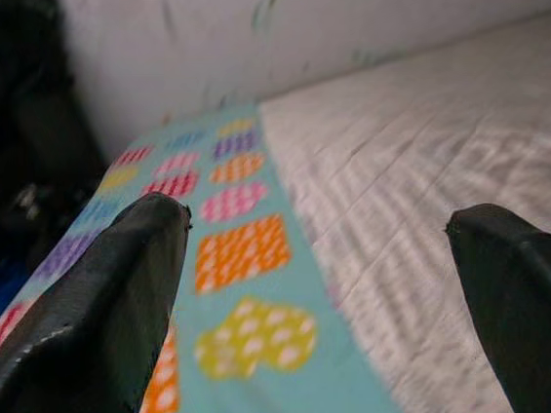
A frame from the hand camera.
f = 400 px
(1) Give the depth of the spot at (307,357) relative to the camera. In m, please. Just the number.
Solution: 0.367
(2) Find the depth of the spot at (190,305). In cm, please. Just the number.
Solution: 48.8
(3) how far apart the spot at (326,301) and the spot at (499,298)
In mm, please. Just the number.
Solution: 356
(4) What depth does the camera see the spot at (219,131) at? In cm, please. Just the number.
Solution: 112.4
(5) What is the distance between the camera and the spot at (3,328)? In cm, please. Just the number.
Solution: 55.4
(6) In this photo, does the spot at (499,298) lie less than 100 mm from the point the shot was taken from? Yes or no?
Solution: yes
